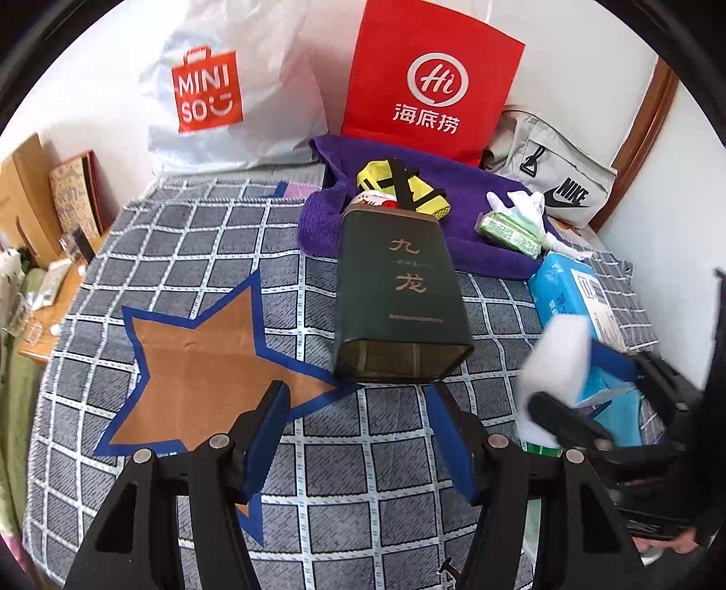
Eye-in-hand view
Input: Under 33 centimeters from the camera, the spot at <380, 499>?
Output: Yes
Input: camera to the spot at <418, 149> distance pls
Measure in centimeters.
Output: 35.8 centimeters
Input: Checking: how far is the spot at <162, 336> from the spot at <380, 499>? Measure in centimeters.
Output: 19.3 centimeters
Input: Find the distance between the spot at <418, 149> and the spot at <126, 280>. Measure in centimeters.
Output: 40.9 centimeters
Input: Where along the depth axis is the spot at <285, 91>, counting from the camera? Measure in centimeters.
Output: 22.0 centimeters
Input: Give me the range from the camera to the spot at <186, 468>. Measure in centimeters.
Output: 6.4 centimeters
